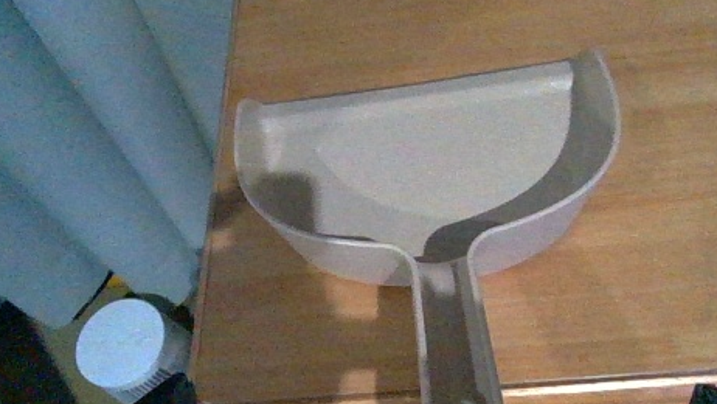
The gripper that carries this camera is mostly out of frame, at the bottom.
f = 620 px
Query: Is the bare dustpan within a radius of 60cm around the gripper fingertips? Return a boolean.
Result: true
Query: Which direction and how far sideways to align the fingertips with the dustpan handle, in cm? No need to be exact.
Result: right 2cm
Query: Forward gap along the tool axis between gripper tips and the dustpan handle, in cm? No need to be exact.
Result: approx. 11cm
